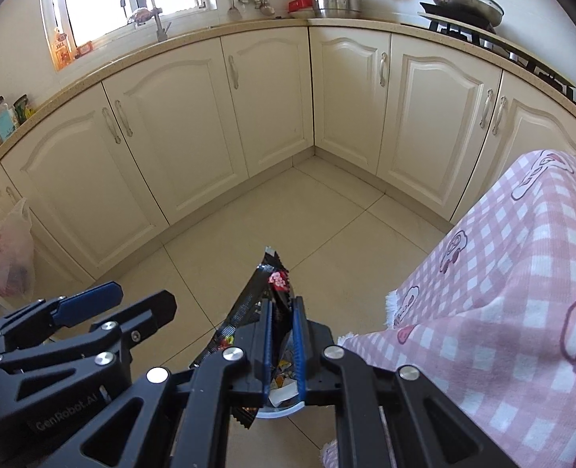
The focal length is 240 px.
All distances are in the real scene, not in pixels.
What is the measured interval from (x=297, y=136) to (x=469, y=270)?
45.84 inches

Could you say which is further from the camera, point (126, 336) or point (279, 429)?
point (279, 429)

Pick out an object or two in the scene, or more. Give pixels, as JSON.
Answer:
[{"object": "black snack wrapper", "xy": [261, 297]}, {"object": "pink checked cloth", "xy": [515, 277]}]

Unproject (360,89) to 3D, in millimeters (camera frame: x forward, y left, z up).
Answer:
(872, -310, 611)

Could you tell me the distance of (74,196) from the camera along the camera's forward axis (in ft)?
1.97

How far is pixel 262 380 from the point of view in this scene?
0.07m

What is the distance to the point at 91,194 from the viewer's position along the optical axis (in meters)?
0.65

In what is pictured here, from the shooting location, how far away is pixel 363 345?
0.24 m

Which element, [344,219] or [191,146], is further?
[344,219]

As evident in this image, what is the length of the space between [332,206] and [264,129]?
1.530 feet

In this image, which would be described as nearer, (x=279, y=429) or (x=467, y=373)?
(x=467, y=373)

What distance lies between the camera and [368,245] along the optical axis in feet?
3.10

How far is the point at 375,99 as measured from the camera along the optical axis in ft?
2.79

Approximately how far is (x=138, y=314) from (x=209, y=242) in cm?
94.8

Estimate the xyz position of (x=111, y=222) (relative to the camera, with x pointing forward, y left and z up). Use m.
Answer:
(0.768, 0.683, 0.051)

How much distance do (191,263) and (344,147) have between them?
2.989 ft

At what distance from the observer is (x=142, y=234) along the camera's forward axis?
0.90 m

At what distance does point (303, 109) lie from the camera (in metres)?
1.11
